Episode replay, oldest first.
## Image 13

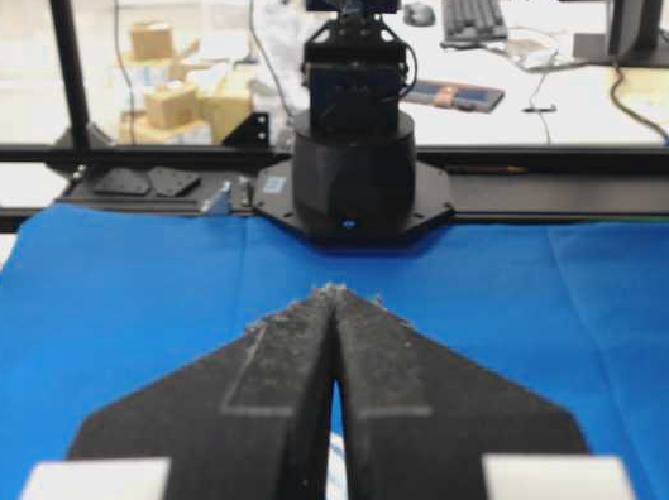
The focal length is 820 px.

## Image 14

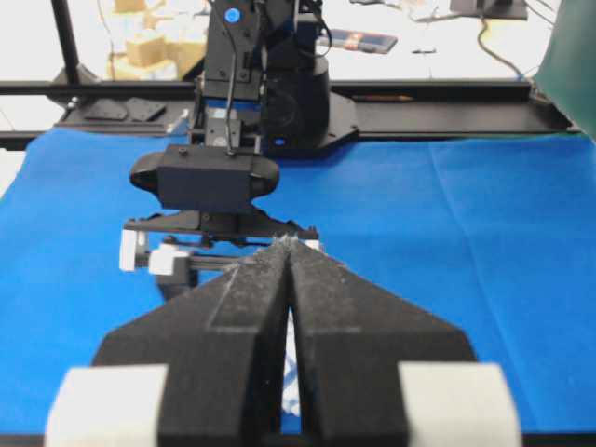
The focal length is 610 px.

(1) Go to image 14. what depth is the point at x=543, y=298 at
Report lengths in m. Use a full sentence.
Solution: Looking through the camera, the point at x=543, y=298 is about 0.547m away.
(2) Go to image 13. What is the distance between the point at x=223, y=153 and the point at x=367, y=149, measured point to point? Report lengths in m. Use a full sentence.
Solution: As the crow flies, the point at x=223, y=153 to the point at x=367, y=149 is 0.257m.
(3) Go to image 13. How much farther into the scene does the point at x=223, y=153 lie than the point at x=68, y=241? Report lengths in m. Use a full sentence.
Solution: The camera's distance to the point at x=223, y=153 is greater than its distance to the point at x=68, y=241 by 0.151m.
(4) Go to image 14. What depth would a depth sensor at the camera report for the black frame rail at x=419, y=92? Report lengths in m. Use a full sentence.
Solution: The black frame rail at x=419, y=92 lies at roughly 0.913m from the camera.
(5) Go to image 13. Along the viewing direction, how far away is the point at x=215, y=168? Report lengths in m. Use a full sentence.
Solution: The distance from the camera to the point at x=215, y=168 comes out to 0.967m.
